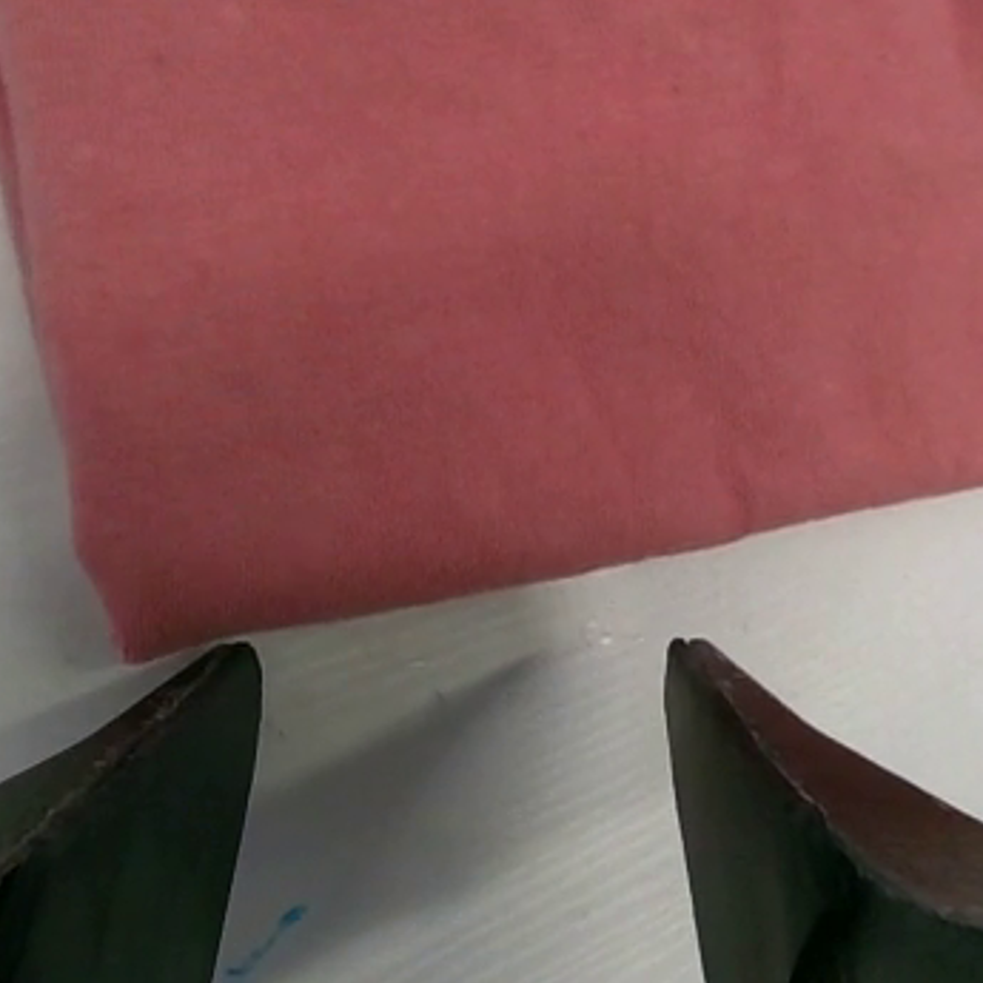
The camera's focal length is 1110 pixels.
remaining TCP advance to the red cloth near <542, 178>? I'd say 4.3 centimetres.
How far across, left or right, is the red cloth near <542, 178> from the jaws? It's 1.1 centimetres right.
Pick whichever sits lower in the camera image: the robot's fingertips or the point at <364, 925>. The point at <364, 925> is lower in the camera image.
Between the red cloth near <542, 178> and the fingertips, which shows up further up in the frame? In the frame, the red cloth near <542, 178> appears further up.
